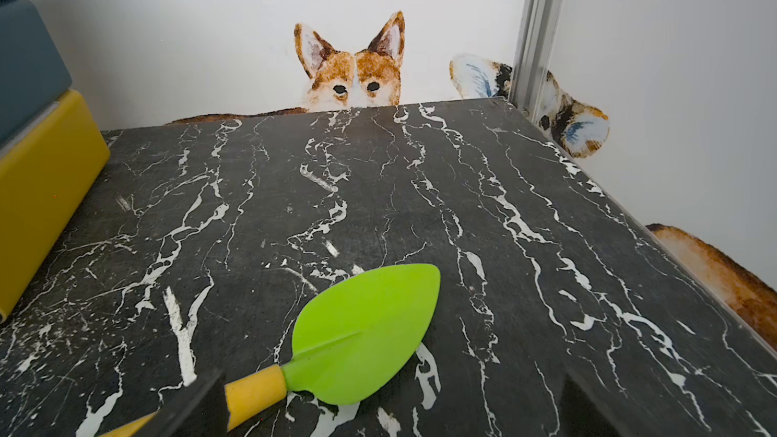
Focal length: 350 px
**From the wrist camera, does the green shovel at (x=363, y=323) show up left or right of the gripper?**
To line up with the green shovel at (x=363, y=323), the gripper must shift left.

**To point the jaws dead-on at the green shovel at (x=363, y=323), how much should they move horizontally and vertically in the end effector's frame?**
To line the gripper up with the green shovel at (x=363, y=323) in its own frame, it should move 0.02 meters to the left and 0.08 meters down.

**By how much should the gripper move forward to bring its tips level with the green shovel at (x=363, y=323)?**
Along the tool axis, the green shovel at (x=363, y=323) sits beyond the tool tip by 0.10 meters.

